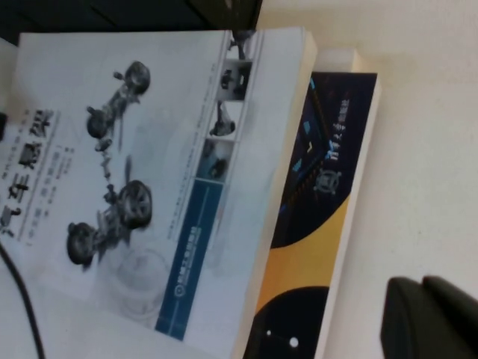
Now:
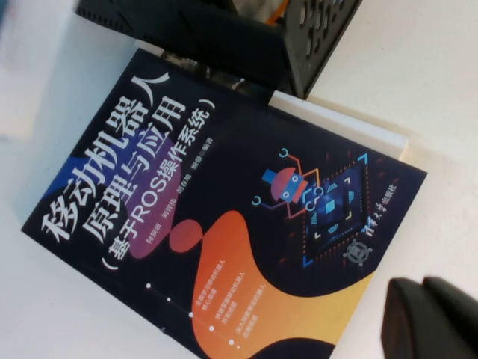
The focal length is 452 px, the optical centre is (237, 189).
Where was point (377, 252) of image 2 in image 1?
[347, 173]
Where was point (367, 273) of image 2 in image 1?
[343, 198]
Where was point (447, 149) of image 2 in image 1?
[404, 45]
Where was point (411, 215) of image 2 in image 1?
[384, 128]
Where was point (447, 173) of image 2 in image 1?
[410, 70]
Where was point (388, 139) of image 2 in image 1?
[335, 57]
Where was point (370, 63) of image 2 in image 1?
out of view
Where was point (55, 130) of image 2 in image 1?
hidden
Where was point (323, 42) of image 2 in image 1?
out of view
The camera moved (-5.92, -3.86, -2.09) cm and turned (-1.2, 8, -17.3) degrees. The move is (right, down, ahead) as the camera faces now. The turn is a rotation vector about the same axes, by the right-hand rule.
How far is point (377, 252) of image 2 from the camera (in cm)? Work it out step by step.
In image 1: (347, 173)
Lens distortion: small
Without the rotation = (347, 173) rotated by (1.2, -8, 17.3) degrees = (284, 187)
Parallax in x = 284 − 377 = -93 px
Pixels from centre = 284 − 237 = 47 px
Depth = (focal length × move right − pixels from centre × move ahead) ÷ parallax = (452 × (-5.92) − 47 × (-2.09)) ÷ (-93) = (-2675.84 − (-98.23)) ÷ (-93) = -2577.61 ÷ (-93) = 27.7 cm
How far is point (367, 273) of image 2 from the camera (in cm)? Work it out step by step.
In image 1: (343, 198)
Lens distortion: small
Without the rotation = (343, 198) rotated by (1.2, -8, 17.3) degrees = (273, 210)
Parallax in x = 273 − 367 = -94 px
Pixels from centre = 273 − 237 = 36 px
Depth = (focal length × move right − pixels from centre × move ahead) ÷ parallax = (452 × (-5.92) − 36 × (-2.09)) ÷ (-94) = (-2675.84 − (-75.24)) ÷ (-94) = -2600.6 ÷ (-94) = 27.7 cm
